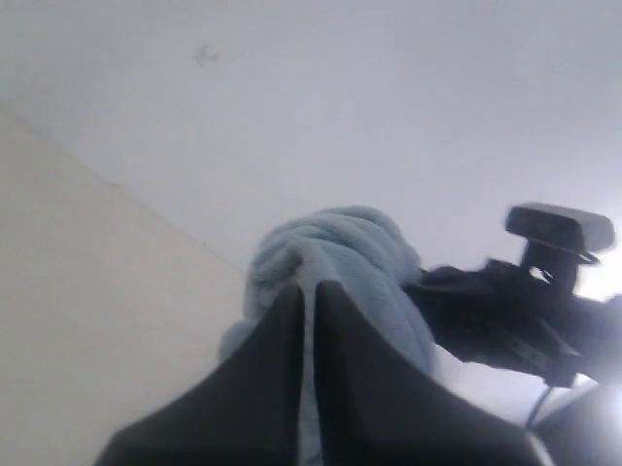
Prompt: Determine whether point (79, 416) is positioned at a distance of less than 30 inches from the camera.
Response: yes

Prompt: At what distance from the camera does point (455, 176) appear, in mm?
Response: 859 millimeters

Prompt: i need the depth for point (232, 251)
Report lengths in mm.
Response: 852 millimeters

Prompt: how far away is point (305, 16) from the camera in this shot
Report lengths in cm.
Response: 63.1 centimeters

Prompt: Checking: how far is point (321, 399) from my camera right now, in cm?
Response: 10.1 centimeters

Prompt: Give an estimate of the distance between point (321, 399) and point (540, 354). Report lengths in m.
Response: 0.264 meters

